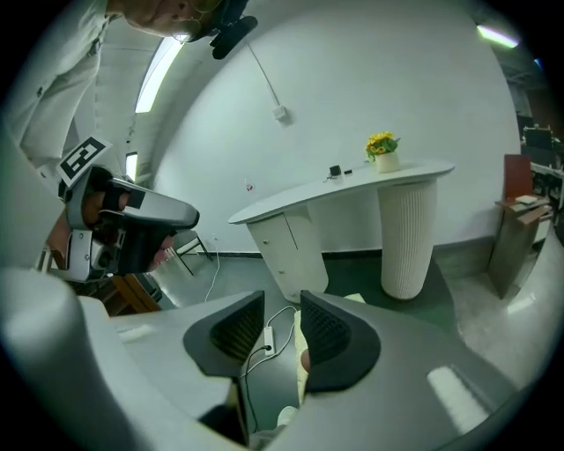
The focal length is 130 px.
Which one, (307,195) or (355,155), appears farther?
(355,155)

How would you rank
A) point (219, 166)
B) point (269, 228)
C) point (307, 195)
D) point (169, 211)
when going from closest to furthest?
1. point (169, 211)
2. point (307, 195)
3. point (269, 228)
4. point (219, 166)

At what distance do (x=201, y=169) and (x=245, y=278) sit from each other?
1.44 meters

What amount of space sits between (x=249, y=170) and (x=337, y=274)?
119.6 centimetres

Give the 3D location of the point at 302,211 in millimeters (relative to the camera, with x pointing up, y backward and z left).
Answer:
(70, -708, -111)

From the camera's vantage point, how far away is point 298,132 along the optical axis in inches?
33.37

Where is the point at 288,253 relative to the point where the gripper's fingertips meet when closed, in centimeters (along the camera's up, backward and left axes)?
(-10.1, -60.1, -4.2)

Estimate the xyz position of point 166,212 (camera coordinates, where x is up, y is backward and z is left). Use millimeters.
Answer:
(12, -110, 118)

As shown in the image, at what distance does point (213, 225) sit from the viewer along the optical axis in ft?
6.11

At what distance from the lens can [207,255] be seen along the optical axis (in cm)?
228.7

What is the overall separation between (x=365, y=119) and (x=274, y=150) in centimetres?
68.9

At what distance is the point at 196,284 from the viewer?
1.62m

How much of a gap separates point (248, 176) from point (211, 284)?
4.637 feet

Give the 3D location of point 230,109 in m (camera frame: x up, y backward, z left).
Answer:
(1.063, -0.952, 0.476)

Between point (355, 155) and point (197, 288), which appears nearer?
point (355, 155)

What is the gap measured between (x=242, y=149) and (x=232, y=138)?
168 millimetres

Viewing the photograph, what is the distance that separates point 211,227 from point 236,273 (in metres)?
0.85

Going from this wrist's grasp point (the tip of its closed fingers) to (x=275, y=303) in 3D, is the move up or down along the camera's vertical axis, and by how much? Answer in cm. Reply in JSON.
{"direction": "down", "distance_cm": 58.0}

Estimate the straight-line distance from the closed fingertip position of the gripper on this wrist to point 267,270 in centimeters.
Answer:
138.3

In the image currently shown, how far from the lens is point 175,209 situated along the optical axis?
11.7 cm

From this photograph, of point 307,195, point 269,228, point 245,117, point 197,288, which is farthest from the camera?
point 197,288

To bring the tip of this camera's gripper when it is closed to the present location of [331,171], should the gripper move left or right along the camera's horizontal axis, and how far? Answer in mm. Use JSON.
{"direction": "right", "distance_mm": 325}

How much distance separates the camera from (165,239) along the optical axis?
0.13 meters

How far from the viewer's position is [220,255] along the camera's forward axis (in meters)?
2.17

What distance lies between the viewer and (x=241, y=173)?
1.23 meters

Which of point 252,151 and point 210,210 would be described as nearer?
point 252,151

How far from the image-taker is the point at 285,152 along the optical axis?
0.96 metres
